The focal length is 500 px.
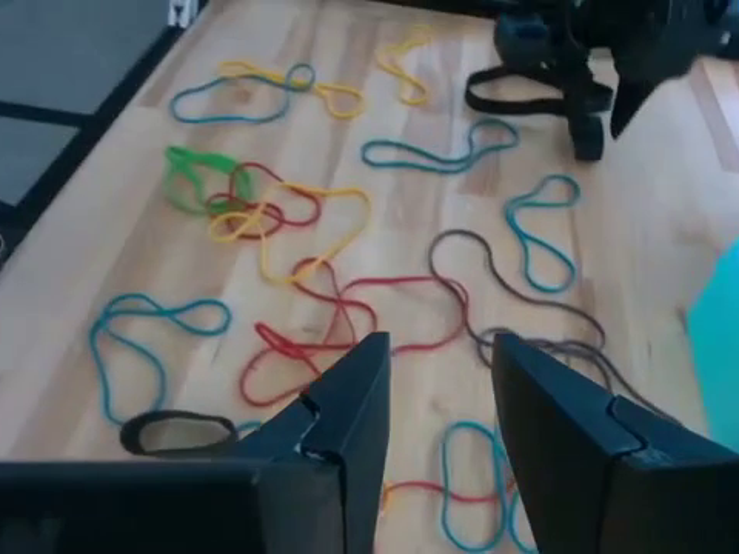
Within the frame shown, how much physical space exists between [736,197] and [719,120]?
10.9 centimetres

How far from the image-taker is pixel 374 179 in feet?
1.289

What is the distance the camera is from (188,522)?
3.7 centimetres

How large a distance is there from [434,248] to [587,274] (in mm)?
109

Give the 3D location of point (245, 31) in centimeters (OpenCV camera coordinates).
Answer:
(-12.3, -24.7, 51.0)

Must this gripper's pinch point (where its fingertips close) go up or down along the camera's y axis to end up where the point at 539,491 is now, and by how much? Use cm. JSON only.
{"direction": "down", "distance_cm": 1.7}

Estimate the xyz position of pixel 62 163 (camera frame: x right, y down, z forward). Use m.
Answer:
(-0.228, -0.084, 0.388)

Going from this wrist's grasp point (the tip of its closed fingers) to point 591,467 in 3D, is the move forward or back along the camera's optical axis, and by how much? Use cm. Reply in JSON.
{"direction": "back", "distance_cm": 4.6}

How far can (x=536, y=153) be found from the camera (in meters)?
0.419

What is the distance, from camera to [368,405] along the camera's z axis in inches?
2.91

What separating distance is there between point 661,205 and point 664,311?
106 mm

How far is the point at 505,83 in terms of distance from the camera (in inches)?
18.77

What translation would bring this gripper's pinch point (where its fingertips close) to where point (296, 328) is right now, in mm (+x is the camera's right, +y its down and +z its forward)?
(-63, 14, 205)

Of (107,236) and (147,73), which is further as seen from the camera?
(147,73)

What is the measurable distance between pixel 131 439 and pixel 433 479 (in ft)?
0.520

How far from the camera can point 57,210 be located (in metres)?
0.362

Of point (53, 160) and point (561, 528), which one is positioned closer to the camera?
point (561, 528)

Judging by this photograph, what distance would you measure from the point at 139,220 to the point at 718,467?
0.375m

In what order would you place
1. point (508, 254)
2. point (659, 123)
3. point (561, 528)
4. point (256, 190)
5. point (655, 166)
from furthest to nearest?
point (659, 123)
point (655, 166)
point (256, 190)
point (508, 254)
point (561, 528)

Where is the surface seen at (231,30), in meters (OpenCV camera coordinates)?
(-0.137, -0.247, 0.509)

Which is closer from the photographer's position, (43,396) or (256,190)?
(43,396)

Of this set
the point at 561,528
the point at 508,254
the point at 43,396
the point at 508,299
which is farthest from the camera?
the point at 508,254

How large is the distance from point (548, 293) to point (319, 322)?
0.155 meters

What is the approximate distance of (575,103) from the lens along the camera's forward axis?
382 mm

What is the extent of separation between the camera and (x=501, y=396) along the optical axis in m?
0.098

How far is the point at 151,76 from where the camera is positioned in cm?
45.9

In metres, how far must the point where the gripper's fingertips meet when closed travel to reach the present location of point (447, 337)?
0.207
